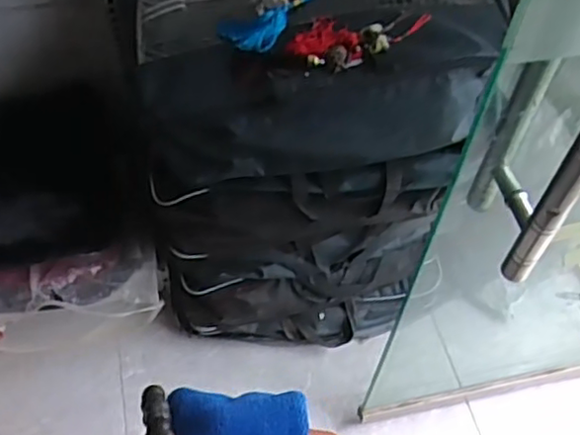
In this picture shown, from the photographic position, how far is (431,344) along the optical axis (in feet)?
5.487

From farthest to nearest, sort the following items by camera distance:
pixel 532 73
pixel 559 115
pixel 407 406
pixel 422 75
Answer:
pixel 407 406 > pixel 559 115 > pixel 422 75 > pixel 532 73

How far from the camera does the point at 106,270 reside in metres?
1.507

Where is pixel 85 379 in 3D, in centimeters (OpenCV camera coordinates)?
(-53.0, 41.8, 167.2)

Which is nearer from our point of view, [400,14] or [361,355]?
[400,14]

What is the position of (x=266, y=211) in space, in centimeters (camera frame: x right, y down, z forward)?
(-4.8, -1.3, 131.6)

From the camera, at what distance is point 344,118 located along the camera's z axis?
112.2 cm

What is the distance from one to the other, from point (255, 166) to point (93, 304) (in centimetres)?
57.0

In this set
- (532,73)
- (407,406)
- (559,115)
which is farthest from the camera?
(407,406)

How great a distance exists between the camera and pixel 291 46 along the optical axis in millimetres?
1125

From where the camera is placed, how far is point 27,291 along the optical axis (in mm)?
1475

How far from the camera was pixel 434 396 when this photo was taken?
1.586 m

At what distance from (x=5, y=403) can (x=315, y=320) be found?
2.723 ft

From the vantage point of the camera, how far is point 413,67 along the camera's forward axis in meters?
1.067

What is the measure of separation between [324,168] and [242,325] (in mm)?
581

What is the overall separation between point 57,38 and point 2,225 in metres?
0.449

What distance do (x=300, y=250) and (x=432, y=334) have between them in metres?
0.492

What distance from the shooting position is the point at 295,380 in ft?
5.421

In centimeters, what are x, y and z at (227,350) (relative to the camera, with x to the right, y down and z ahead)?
(-16.0, 34.1, 166.7)

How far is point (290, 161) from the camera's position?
1.186 metres

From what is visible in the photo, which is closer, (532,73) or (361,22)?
(532,73)

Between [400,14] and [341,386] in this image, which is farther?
[341,386]

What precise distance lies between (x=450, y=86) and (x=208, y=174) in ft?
1.464
